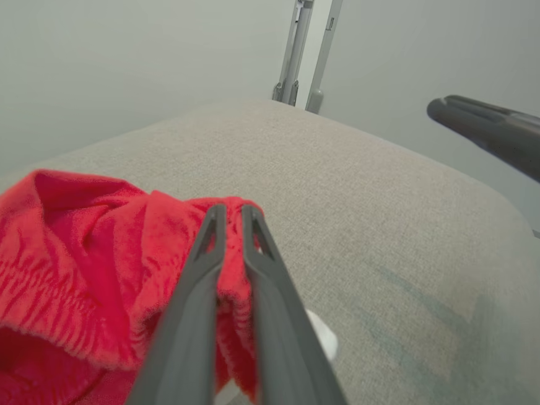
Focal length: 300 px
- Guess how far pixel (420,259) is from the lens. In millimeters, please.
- 293 mm
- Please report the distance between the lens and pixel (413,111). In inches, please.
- 33.9 in
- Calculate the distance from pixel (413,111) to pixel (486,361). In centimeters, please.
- 76.6 cm
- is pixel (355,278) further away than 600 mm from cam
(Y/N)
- N
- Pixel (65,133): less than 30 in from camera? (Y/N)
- Y
